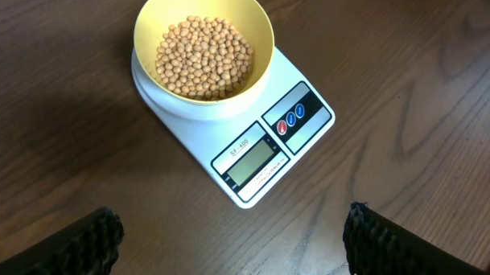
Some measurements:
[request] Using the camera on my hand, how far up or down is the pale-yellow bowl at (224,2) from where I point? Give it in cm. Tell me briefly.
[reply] Approximately 7.3cm up.
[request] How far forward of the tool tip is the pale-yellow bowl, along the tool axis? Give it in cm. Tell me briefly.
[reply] Roughly 21.1cm.
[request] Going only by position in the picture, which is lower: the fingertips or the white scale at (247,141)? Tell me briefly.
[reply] The fingertips are lower in the picture.
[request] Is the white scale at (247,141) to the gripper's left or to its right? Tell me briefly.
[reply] The answer is right.
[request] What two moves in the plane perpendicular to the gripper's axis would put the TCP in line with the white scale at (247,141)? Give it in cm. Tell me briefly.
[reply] The gripper should go 1.4cm right and 5.6cm down.
